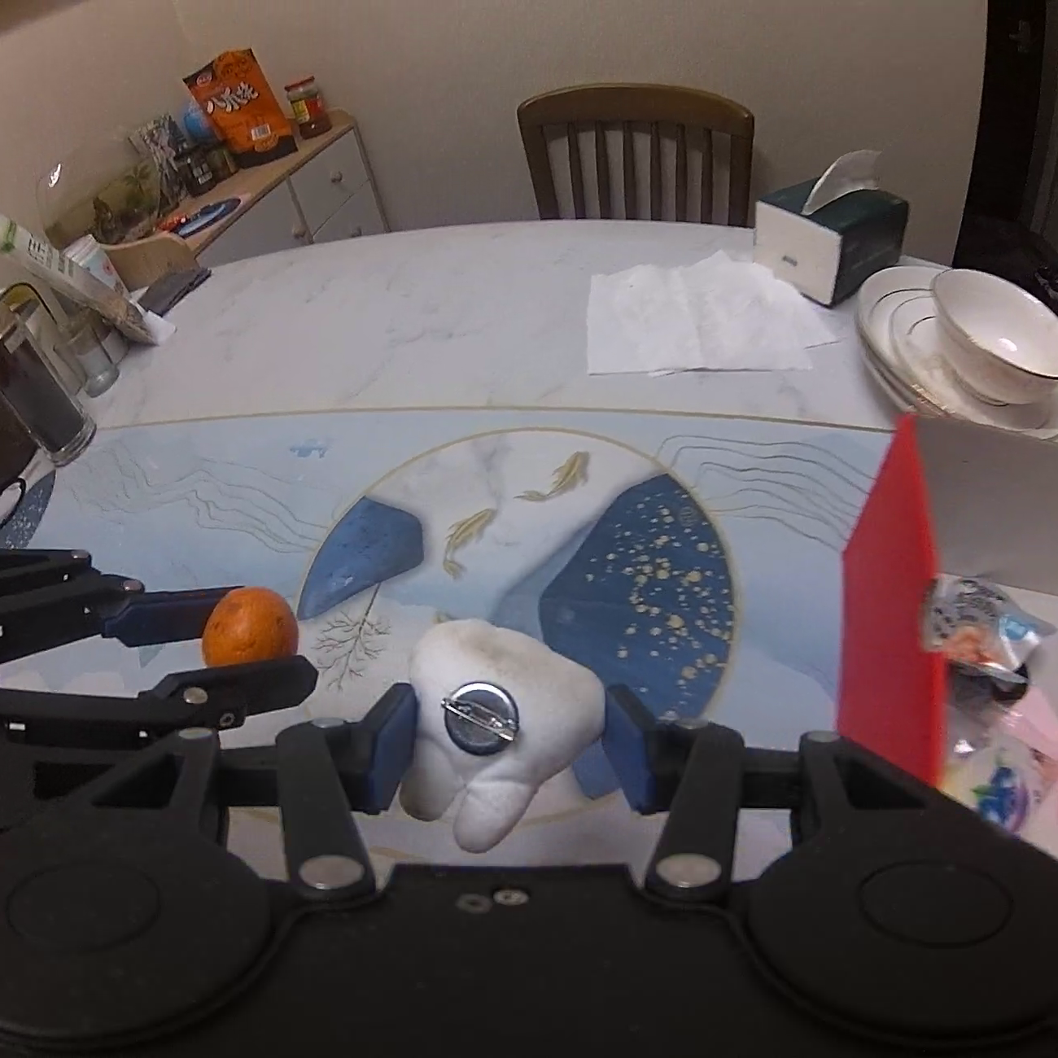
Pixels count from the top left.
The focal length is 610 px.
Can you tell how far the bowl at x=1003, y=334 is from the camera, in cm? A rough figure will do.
29 centimetres.
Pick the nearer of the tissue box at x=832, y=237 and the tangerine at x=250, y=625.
The tangerine.
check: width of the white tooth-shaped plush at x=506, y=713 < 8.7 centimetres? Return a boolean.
True
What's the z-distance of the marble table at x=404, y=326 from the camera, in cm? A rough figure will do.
49 centimetres.
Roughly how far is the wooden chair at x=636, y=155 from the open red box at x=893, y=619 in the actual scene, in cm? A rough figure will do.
112 centimetres.
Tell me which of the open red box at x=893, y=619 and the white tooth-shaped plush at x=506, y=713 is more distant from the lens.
The open red box.
